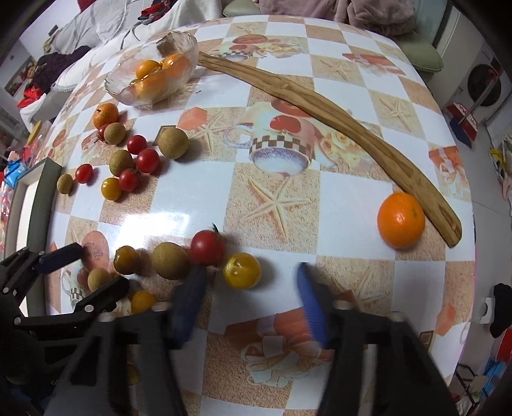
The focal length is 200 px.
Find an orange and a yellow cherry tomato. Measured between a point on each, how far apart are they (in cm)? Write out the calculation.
Orange: pixel (400, 217), depth ≈ 9.9 cm
Yellow cherry tomato: pixel (242, 269), depth ≈ 10.9 cm
Gap across the image ≈ 10.4 cm
Depth gap = 10.9 − 9.9 = 1.0 cm
Straight-line distance = √(gap across the image² + depth gap²) = √(10.4² + 1.0²) = 10.4 cm
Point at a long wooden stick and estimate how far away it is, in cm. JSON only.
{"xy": [399, 168], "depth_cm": 12.4}
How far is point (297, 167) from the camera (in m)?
0.143
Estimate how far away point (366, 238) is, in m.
0.124
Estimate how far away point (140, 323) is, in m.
0.064
